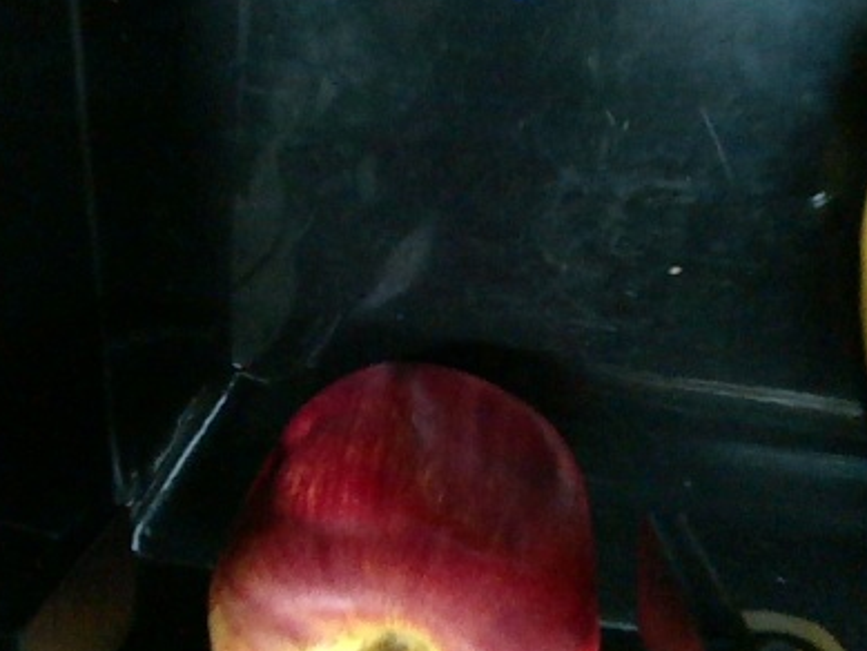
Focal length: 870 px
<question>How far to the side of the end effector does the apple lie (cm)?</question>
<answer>right 0.5 cm</answer>
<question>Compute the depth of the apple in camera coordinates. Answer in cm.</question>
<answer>about 12.9 cm</answer>
